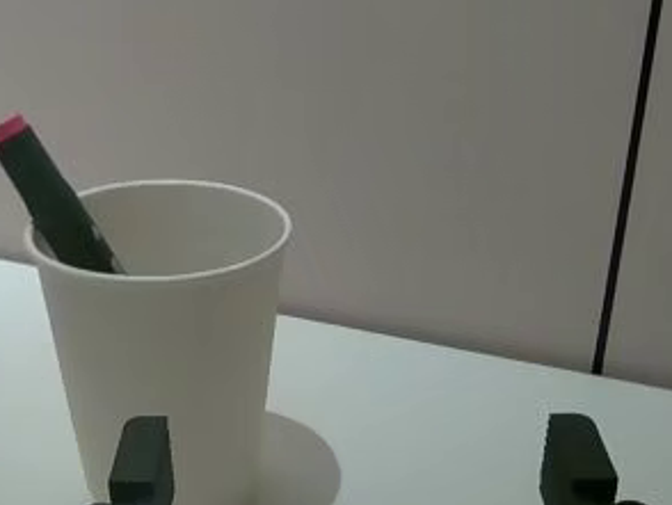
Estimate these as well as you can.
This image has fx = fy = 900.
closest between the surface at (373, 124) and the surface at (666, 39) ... surface at (666, 39)
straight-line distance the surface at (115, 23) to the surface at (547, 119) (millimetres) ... 225
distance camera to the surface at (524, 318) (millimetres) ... 454
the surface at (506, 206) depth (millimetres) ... 433
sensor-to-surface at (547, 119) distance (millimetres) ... 410
